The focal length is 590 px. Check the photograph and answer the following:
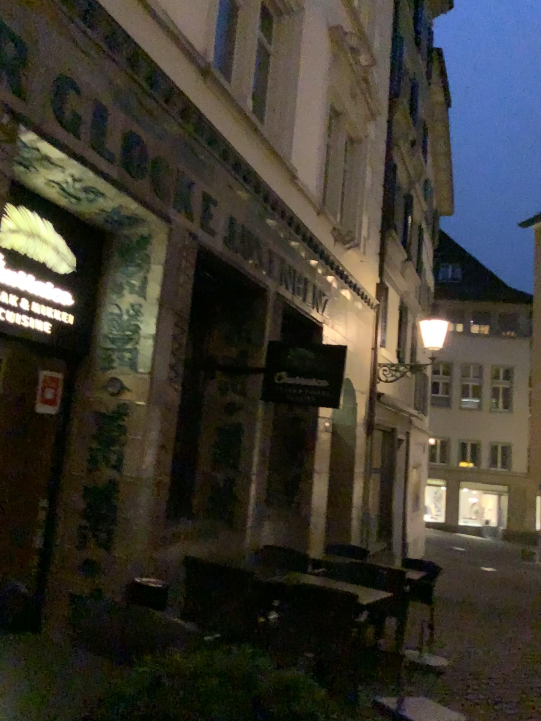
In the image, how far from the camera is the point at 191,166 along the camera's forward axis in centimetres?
471

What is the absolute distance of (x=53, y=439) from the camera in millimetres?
4363

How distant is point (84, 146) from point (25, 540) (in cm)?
284

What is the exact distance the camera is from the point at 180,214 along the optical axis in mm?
4594

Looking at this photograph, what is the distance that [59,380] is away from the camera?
437 centimetres

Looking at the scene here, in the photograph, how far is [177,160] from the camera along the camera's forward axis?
14.9ft

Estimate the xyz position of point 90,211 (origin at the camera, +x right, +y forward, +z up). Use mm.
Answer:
(-1184, 3930, 935)

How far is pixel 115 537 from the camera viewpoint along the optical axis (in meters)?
4.16

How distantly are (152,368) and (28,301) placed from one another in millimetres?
930

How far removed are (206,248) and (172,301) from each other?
69cm

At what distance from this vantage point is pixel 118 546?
4.17 m

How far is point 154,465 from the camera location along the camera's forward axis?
4.20 metres

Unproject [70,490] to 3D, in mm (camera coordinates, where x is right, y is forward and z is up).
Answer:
(-1406, 4203, -971)

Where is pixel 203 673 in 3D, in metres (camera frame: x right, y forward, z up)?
(-0.15, 1.35, -0.72)

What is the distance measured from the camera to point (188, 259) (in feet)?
15.4
